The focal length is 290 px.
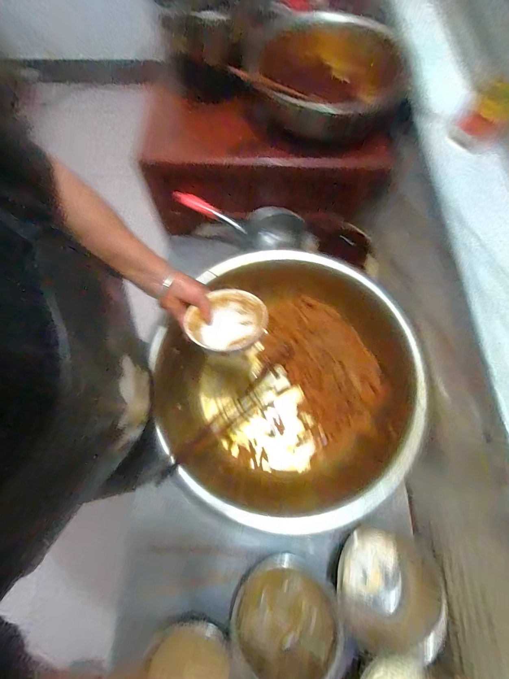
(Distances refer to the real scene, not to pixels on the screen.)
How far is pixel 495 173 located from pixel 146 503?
0.990m

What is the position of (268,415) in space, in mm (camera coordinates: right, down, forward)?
(35, 184, 698)

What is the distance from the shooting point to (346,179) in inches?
28.71

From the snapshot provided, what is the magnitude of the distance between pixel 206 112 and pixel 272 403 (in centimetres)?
75.1

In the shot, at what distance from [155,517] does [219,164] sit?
2.864 ft

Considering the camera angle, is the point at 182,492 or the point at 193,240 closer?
the point at 182,492

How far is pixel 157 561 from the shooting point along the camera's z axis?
0.602m

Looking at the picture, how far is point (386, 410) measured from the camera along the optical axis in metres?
0.635

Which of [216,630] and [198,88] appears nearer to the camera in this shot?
[216,630]

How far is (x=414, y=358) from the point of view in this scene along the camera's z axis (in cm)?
64.0

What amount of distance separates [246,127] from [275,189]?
16.1 centimetres

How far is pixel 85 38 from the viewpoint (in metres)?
0.699

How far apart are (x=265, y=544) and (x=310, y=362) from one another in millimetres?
417

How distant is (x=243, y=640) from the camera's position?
52.2cm

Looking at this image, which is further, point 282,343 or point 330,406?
point 282,343

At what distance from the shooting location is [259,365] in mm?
744

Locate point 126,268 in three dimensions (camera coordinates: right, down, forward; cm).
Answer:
(-20.3, -11.2, 45.8)

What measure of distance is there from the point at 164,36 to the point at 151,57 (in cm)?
7.2

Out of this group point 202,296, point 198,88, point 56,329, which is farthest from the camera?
point 198,88

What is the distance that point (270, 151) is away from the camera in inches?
26.92

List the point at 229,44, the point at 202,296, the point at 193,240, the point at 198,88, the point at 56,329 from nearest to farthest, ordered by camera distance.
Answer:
1. the point at 56,329
2. the point at 202,296
3. the point at 229,44
4. the point at 198,88
5. the point at 193,240

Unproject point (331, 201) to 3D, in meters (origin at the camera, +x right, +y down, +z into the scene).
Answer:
(0.210, -0.375, 0.782)

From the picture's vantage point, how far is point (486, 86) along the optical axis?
1.656 ft
